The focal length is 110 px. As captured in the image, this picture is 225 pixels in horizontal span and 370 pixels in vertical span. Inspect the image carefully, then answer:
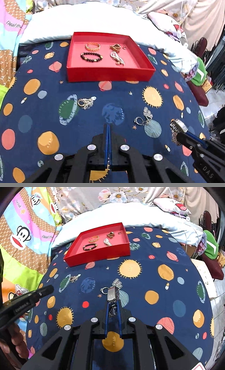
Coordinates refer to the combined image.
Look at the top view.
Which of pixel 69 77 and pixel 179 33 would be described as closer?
pixel 69 77

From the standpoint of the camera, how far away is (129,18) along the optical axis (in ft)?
2.622

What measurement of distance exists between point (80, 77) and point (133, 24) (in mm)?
675

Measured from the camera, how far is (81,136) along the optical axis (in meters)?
0.186

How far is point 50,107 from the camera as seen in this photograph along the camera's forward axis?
0.205 meters

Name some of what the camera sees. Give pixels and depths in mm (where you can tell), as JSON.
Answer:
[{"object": "ring", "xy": [138, 120]}, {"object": "dark bead bracelet", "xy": [91, 56]}, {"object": "silver chain", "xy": [117, 58]}, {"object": "red tray", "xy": [108, 74], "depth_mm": 267}, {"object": "filigree earring", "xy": [148, 113], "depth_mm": 253}, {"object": "white folded duvet", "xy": [80, 19], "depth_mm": 513}]

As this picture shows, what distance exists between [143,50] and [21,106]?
19.68 inches

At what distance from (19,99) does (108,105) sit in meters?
0.231

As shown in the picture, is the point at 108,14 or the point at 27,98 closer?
the point at 27,98

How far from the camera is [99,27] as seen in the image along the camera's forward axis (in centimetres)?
45.6

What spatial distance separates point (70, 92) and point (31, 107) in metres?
0.104

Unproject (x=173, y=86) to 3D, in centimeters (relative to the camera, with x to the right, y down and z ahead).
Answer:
(23.2, -2.3, 35.6)

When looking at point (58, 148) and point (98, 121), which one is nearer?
point (58, 148)

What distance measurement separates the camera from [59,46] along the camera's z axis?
1.168 ft

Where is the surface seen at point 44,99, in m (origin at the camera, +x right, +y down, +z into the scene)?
(-0.160, 0.015, 0.213)

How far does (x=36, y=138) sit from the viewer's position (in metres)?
0.155

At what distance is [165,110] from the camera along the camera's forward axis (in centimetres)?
27.3

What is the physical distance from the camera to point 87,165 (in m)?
0.058
